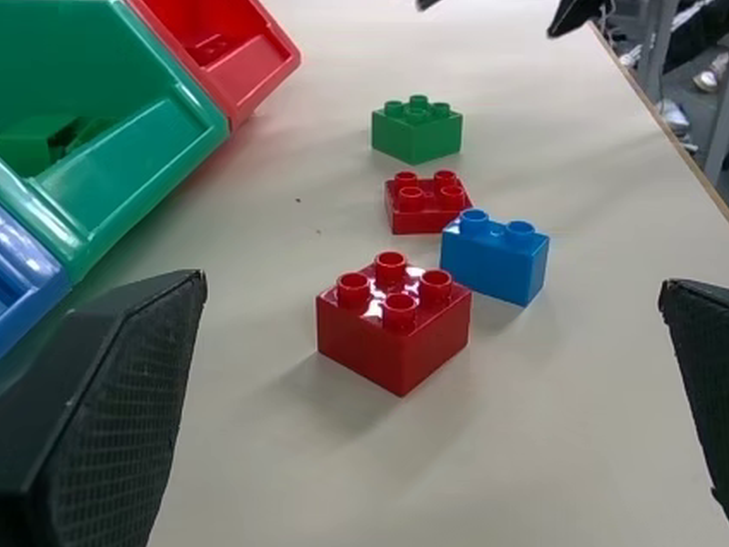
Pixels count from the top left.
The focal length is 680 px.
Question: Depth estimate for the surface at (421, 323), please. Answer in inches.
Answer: ~7in

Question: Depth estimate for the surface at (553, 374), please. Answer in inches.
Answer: ~8in

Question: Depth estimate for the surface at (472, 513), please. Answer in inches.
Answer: ~6in

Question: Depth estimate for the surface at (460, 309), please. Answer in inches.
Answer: ~8in

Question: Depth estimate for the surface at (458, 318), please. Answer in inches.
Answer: ~8in

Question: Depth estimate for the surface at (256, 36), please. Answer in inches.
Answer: ~15in

